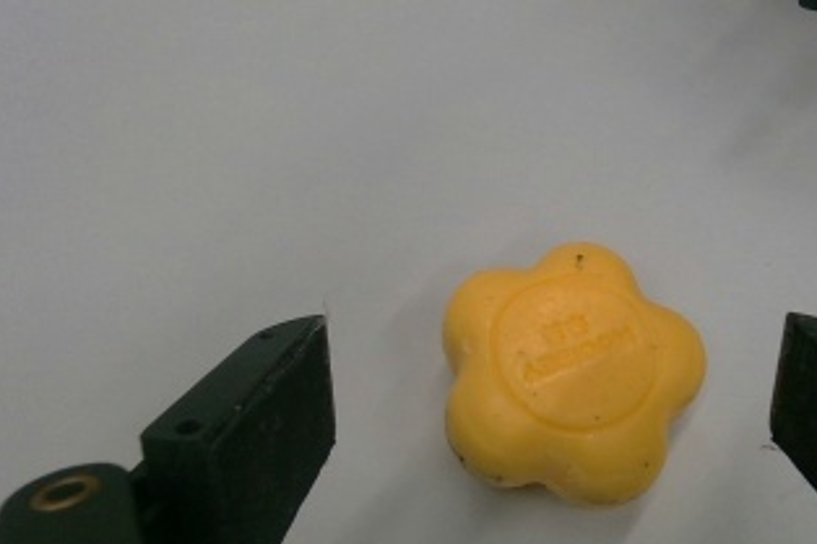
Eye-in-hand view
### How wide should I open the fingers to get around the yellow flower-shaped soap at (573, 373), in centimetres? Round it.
6cm

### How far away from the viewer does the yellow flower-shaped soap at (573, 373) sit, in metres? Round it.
0.13m

